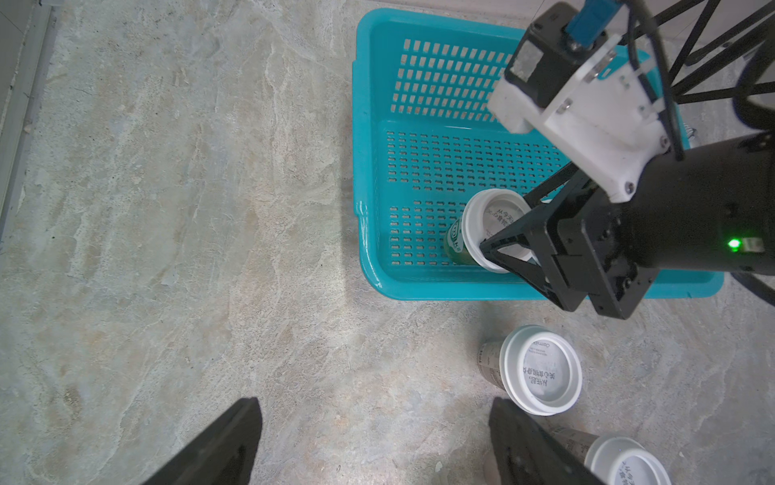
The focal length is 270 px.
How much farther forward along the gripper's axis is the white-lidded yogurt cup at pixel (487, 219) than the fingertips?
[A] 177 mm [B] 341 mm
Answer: A
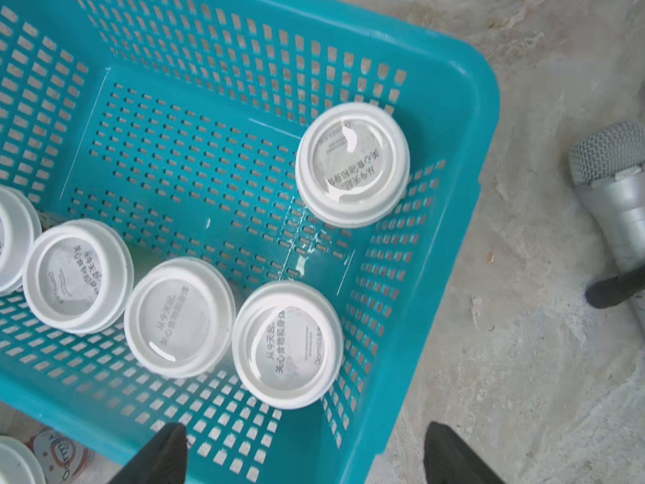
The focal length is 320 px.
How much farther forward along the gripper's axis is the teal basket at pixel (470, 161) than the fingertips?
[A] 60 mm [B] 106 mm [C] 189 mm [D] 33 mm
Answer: B
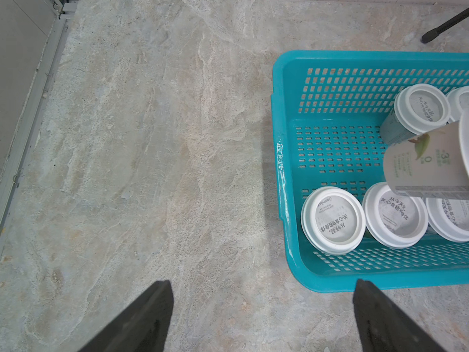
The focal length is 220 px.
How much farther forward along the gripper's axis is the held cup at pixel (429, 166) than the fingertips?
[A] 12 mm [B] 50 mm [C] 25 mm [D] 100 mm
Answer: D
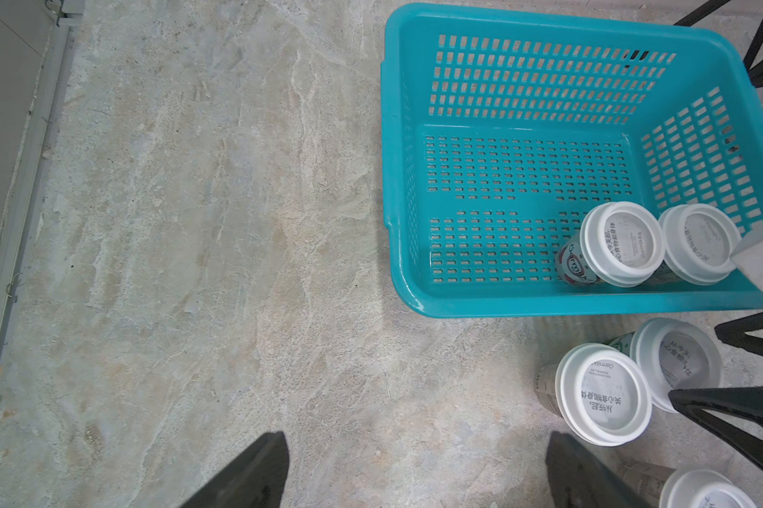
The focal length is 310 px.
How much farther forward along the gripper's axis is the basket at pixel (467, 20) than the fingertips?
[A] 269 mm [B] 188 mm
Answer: A
